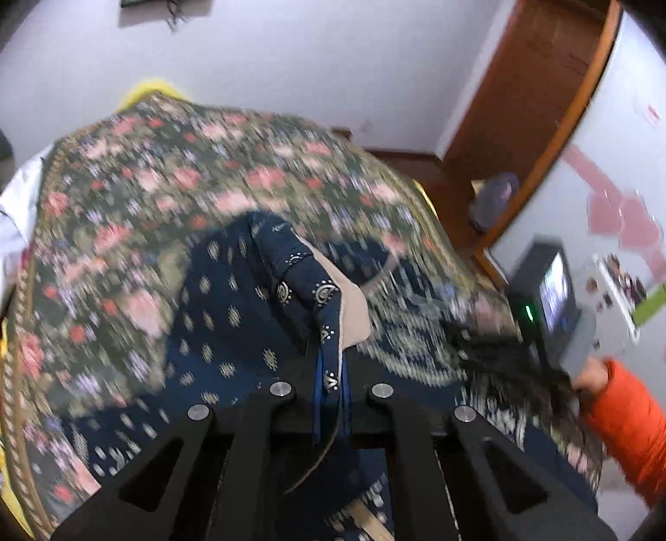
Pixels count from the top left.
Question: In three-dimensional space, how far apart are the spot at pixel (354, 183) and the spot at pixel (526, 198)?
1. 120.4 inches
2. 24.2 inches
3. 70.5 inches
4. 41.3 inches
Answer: 4. 41.3 inches

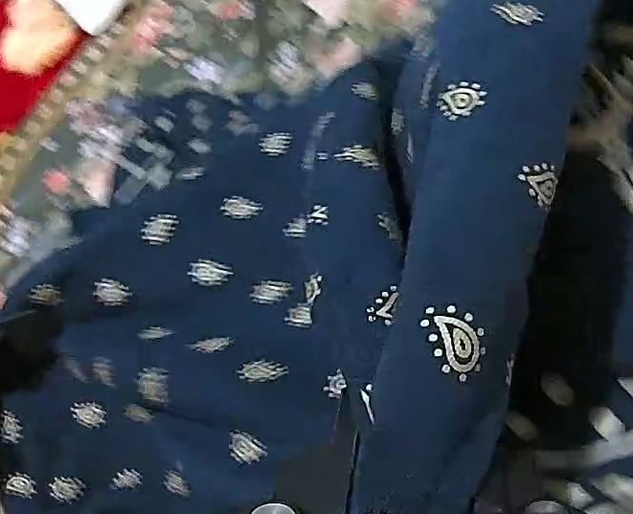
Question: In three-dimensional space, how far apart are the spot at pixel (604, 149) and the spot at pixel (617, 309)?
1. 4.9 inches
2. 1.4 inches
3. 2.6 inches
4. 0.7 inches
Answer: 3. 2.6 inches

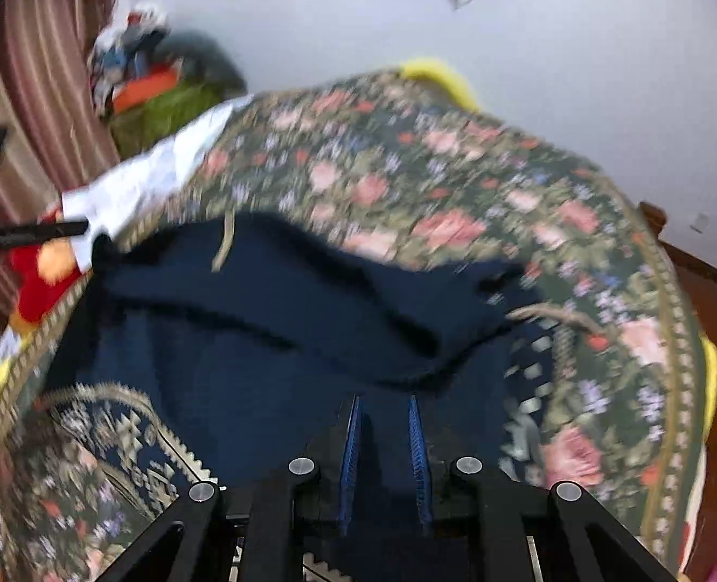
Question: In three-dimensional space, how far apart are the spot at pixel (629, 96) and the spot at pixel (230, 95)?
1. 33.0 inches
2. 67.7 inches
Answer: 2. 67.7 inches

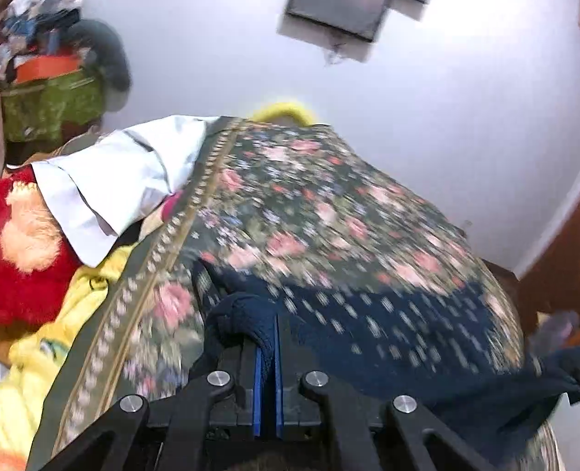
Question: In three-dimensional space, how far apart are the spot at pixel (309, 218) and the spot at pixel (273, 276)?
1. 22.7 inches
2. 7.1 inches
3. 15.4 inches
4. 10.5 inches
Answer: 2. 7.1 inches

